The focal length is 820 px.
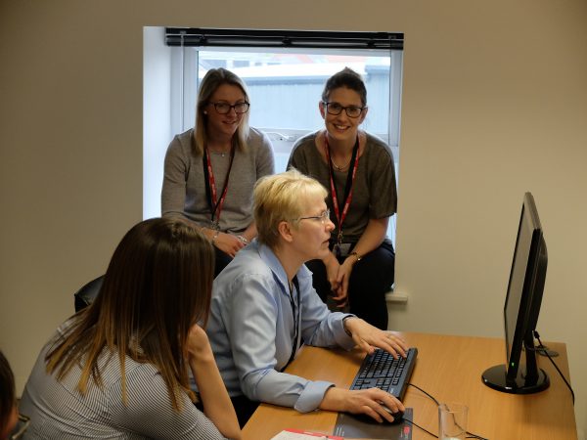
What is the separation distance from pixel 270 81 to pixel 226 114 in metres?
0.70

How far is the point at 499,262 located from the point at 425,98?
844 mm

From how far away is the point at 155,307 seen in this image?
71.0 inches

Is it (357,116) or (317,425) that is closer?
(317,425)

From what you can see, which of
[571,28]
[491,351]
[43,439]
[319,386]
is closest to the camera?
[43,439]

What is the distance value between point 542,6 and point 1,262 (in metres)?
2.91

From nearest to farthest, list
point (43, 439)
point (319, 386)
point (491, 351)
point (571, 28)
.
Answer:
point (43, 439)
point (319, 386)
point (491, 351)
point (571, 28)

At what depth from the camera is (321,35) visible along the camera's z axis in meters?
4.25

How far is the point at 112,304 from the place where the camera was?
5.91ft

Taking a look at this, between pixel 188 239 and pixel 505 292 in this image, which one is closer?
pixel 188 239

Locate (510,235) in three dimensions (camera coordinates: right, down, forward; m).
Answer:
(1.01, 0.07, 3.81)

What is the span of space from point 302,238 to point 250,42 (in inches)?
81.1

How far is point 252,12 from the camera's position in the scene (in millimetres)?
3850

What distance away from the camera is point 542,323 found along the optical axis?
3.86m

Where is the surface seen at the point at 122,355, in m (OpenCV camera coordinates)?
(-0.36, 0.29, 1.75)

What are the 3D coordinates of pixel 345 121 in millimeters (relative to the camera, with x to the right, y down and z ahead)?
(242, -454, 3793)

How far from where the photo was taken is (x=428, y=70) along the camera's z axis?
3.76 metres

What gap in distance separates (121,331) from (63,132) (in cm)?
251

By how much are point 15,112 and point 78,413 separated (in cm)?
273

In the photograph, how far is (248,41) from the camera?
432cm

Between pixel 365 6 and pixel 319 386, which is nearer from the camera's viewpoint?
pixel 319 386

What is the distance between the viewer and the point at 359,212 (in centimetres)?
393

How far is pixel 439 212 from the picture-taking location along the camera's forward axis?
12.7 ft
